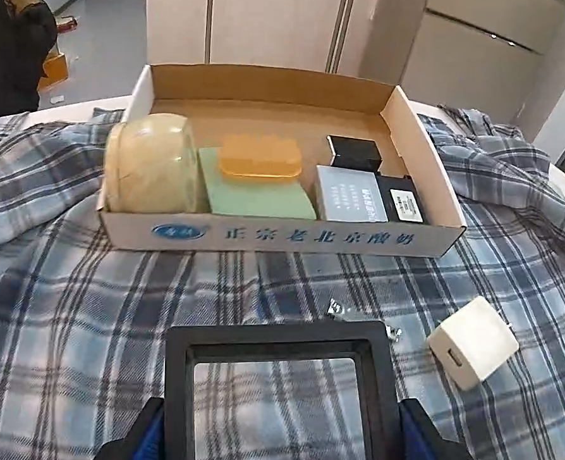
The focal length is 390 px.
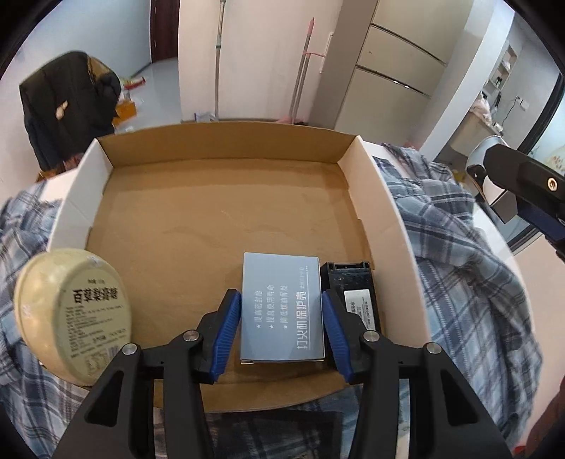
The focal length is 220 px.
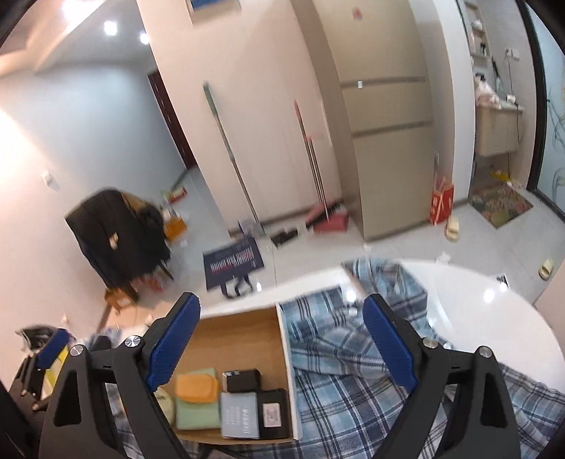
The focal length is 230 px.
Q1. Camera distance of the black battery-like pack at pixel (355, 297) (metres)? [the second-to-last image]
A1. 0.127

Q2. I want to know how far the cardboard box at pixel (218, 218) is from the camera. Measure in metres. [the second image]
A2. 0.153

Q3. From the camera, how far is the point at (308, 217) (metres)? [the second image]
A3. 0.169

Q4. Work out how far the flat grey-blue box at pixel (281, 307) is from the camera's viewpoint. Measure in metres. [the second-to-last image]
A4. 0.111

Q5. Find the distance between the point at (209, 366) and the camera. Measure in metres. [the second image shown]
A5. 0.061

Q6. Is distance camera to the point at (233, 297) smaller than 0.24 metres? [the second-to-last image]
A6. yes

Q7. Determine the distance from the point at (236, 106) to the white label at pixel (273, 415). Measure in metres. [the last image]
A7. 1.484

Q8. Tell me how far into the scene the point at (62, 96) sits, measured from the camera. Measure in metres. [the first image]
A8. 1.709

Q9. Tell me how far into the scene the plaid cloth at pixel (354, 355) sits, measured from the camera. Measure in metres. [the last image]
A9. 0.221

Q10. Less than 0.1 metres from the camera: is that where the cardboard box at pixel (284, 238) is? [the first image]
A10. no

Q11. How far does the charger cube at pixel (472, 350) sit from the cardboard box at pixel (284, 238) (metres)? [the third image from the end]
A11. 0.134

